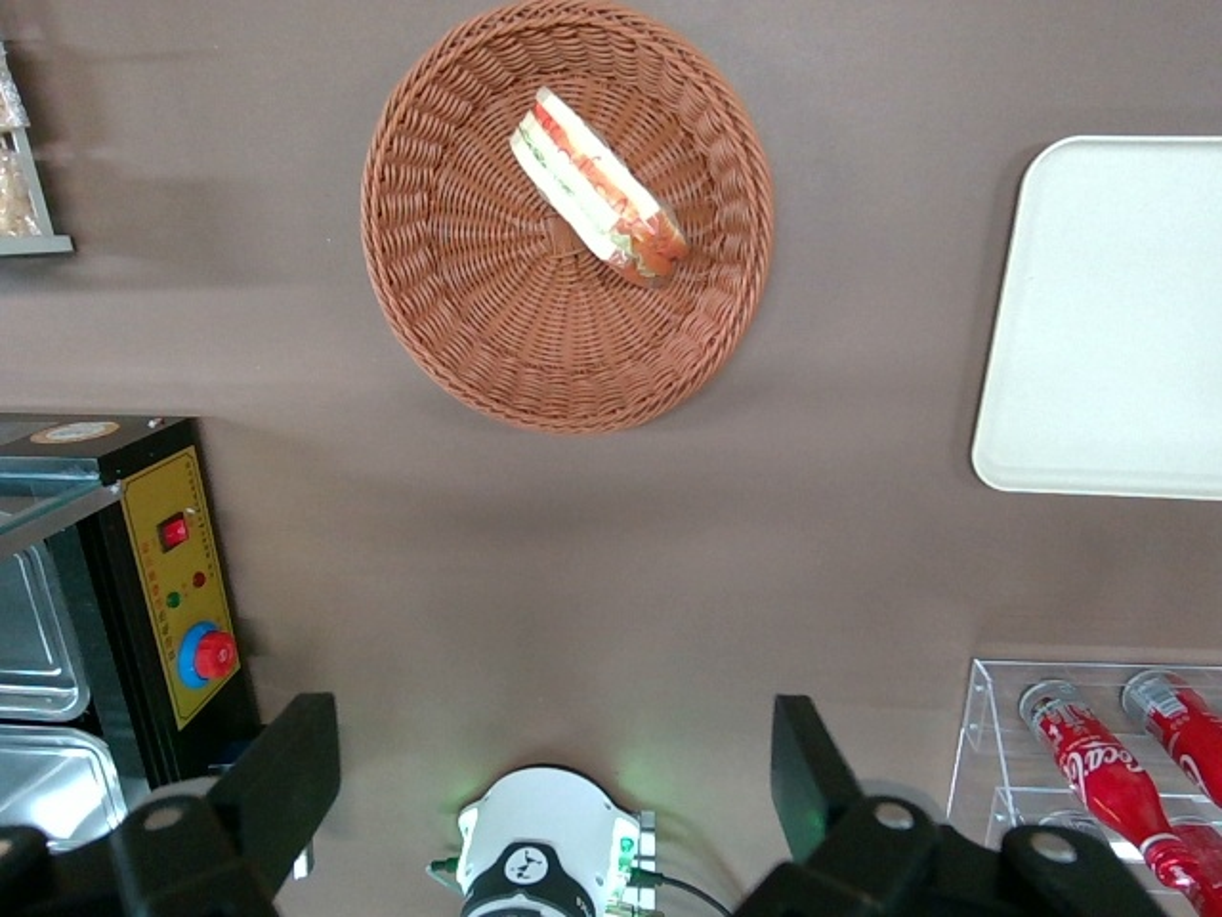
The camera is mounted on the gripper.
Q: Pretend the robot grabs the round reddish-brown wicker basket at pixel (x=476, y=287) and brings it to the black control box at pixel (x=163, y=595). Does the gripper carry it left or right in the frame?
A: Left
Q: In comparison with the round reddish-brown wicker basket at pixel (x=476, y=287), is the flat cream tray at pixel (x=1117, y=314) positioned left or right in the photo?
A: Right
Q: Against the sandwich at pixel (x=594, y=184), is the flat cream tray at pixel (x=1117, y=314) positioned right or left in this shot?
A: Right
Q: Tell me whether the black control box at pixel (x=163, y=595) needs to go down or up in the image to reach the flat cream tray at pixel (x=1117, y=314).
A: Up
Q: is the sandwich at pixel (x=594, y=184) narrow enough for a gripper opening of 1 in? Yes or no?
A: No
